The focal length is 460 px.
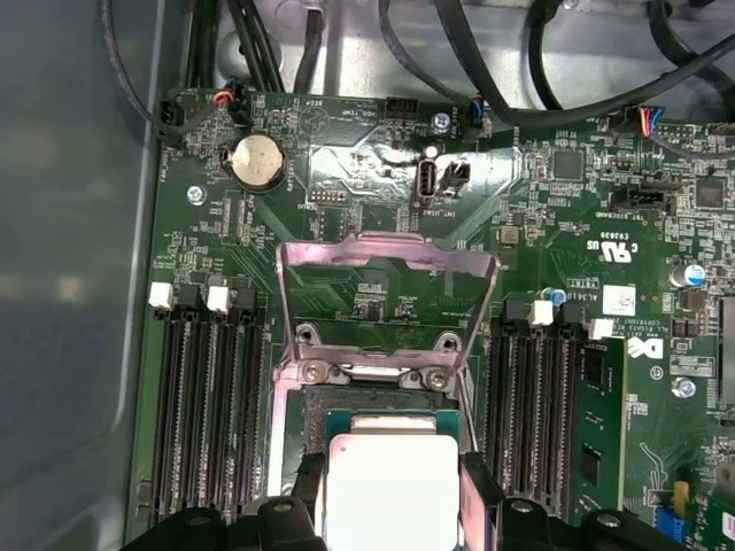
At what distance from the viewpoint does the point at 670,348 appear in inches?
7.06

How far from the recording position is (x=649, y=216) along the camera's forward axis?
18.2 cm

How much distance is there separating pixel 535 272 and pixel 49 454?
0.575ft

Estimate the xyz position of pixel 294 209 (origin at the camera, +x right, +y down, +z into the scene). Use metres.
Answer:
(-0.028, -0.029, 0.181)

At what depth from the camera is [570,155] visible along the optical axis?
0.601 feet

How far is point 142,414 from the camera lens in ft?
0.568

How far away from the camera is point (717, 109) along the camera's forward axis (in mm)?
197

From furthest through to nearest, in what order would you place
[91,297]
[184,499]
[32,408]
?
[184,499]
[91,297]
[32,408]

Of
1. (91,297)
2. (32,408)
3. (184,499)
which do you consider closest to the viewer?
(32,408)

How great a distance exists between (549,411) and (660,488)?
5.5 centimetres

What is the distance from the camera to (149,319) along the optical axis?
0.175m

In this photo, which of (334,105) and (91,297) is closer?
(91,297)

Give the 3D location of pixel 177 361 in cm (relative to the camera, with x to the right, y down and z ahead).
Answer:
(-7.2, 3.0, 17.4)

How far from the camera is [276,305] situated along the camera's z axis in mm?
178

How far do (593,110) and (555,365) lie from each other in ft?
0.329

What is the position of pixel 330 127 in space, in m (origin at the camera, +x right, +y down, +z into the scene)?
(-0.014, -0.062, 0.183)

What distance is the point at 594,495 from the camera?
0.511ft

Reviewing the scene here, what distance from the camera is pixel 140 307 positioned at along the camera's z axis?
17.4 centimetres

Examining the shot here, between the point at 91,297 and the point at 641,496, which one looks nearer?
the point at 91,297

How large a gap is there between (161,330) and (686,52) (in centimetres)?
22.8

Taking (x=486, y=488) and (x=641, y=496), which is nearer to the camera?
(x=486, y=488)

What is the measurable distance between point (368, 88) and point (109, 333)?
14.3 centimetres

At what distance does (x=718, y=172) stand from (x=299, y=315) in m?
0.180
